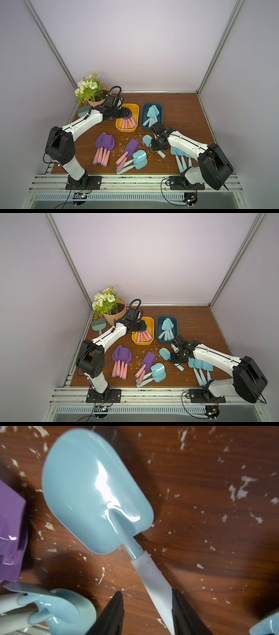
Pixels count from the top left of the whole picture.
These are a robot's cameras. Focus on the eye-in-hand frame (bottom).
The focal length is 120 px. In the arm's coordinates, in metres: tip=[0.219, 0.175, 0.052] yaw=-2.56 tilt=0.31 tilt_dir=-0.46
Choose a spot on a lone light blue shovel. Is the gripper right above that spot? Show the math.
Lone light blue shovel: pixel (94, 494)
Where the gripper would land: (149, 571)
Gap right in the picture ≈ -0.050 m
Gap up in the picture ≈ 0.077 m
Picture right, in the arm's axes = (cos(yaw), sin(yaw)) = (cos(-2.56), sin(-2.56)) = (-0.836, -0.549)
Picture up, in the arm's axes = (-sin(yaw), cos(yaw)) = (0.549, -0.836)
Move = gap right × picture right + gap up × picture up = -0.050 × (-0.836, -0.549) + 0.077 × (0.549, -0.836) = (0.084, -0.037) m
New position = tip + move = (0.219, 0.175) + (0.084, -0.037) = (0.303, 0.138) m
Length of the move = √(0.084² + (-0.037)²) = 0.092 m
Lined up (within 0.02 m)? 0.092 ≥ 0.02, so no
